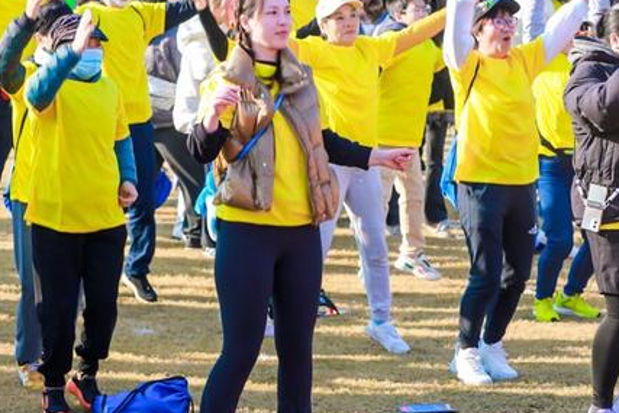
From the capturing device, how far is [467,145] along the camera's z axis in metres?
15.4

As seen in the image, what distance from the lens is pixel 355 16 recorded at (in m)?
15.7

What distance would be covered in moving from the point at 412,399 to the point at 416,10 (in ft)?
17.3

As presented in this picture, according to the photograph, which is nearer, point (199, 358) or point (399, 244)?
point (199, 358)

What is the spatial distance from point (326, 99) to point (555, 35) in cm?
153

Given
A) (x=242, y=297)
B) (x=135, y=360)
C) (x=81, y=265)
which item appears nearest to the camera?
(x=242, y=297)

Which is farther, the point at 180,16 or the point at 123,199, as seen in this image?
the point at 180,16

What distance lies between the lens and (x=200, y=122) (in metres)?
11.3

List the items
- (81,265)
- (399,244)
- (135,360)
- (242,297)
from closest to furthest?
(242,297) → (81,265) → (135,360) → (399,244)

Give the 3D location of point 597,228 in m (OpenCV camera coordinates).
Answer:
(1.26, 0.09, 12.85)

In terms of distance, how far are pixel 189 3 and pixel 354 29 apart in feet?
4.39

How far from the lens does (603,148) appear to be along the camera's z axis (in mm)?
12916

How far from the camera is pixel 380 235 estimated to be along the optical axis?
1681 cm

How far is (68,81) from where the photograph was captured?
13.5 m

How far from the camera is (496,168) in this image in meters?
15.3

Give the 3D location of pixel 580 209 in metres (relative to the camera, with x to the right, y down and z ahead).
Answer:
(1.35, 0.01, 14.66)

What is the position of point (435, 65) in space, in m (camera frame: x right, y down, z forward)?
(0.89, -0.99, 20.76)

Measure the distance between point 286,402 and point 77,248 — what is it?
78.2 inches

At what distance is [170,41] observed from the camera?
21204 mm

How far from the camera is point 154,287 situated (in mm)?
19916

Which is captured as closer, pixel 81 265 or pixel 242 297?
pixel 242 297

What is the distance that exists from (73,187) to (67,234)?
0.22 meters

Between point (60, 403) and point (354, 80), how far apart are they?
297 centimetres
